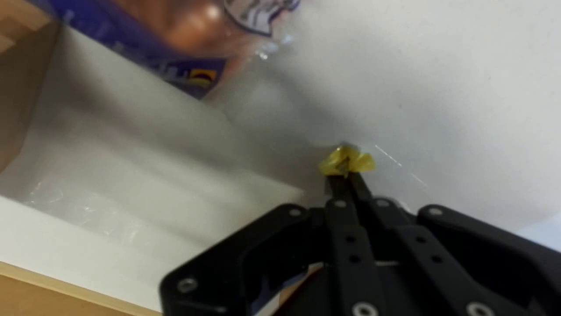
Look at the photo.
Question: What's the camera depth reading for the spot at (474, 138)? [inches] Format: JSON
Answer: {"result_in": 6.1}

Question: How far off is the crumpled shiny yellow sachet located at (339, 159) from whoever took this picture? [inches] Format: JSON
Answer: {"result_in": 6.3}

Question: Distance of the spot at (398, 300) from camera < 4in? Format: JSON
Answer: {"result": true}

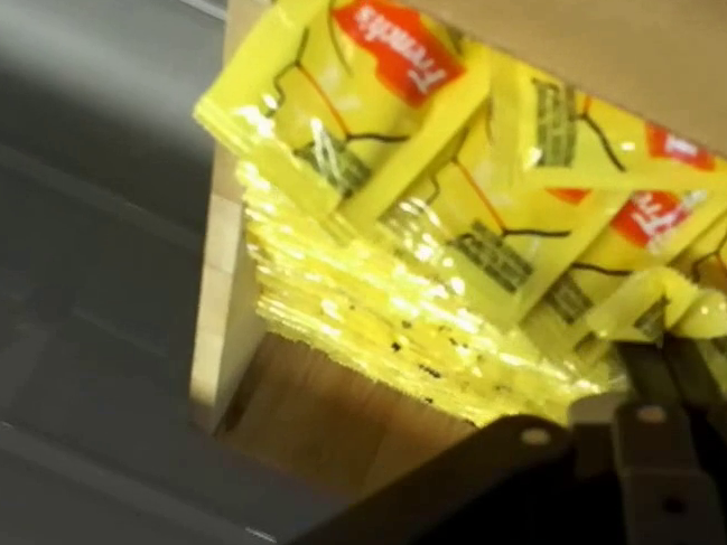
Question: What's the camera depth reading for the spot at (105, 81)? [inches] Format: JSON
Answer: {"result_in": 15.8}

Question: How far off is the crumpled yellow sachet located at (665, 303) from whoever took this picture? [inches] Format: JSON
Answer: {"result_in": 6.0}

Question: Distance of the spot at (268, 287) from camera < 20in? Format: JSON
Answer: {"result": true}

